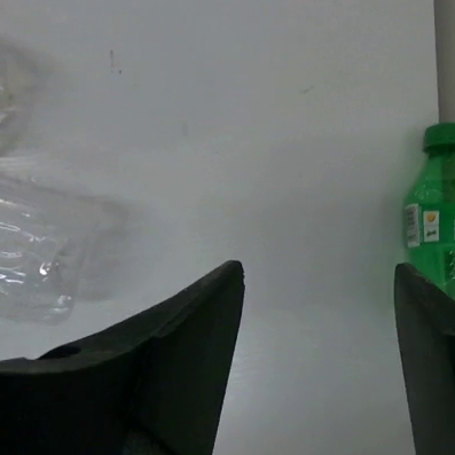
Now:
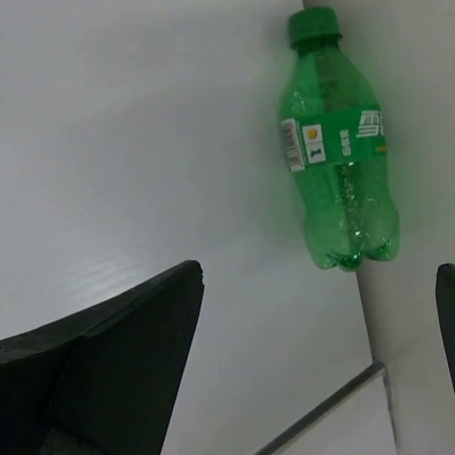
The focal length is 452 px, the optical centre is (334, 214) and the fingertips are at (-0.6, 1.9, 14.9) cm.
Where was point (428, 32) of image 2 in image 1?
out of view
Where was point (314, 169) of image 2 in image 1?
[428, 247]
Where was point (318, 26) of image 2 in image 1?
[448, 137]
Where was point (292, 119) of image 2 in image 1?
[416, 204]
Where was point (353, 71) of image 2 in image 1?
out of view
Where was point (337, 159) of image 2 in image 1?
[449, 241]
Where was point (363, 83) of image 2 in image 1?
out of view
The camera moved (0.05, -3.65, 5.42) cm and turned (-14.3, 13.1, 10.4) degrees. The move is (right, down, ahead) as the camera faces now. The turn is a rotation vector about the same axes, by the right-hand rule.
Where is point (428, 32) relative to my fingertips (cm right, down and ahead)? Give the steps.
In image 1: out of view, so can't triangulate
Depth ≈ 24.5 cm
Right of the camera = (x - centre x) × depth / focal length = (428 - 334) × 24.5 / 452 = 5.1 cm
Down from the camera = (y - centre y) × depth / focal length = (32 - 214) × 24.5 / 452 = -9.9 cm
From the fingertips = (right, down, depth) - fingertips = (5.1, -9.9, 24.5) - (-0.6, 1.9, 14.9) = (5.7, -11.8, 9.6) cm
Between the fingers? no
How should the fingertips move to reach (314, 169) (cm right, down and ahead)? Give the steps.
In image 1: (428, 247)
Lens distortion: small
Without the rotation = (428, 247) rotated by (14.3, -13.1, -10.4) degrees = (318, 126)
Shift in y = 126 - 169 = -43 px
Pixels from centre = 126 - 214 = -88 px
Depth = (focal length × move down - pixels from centre × move ahead) / shift = (452 × (-3.65) - (-88) × 5.42) / (-43) = (-1649.8 - (-476.96)) / (-43) = -1172.84 / (-43) = 27.3 cm
Right of the camera = (x - centre x) × depth / focal length = (314 - 334) × 27.3 / 452 = -1.2 cm
Down from the camera = (y - centre y) × depth / focal length = (169 - 214) × 27.3 / 452 = -2.7 cm
From the fingertips = (right, down, depth) - fingertips = (-1.2, -2.7, 27.3) - (-0.6, 1.9, 14.9) = (-0.6, -4.6, 12.4) cm
Between the fingers? no
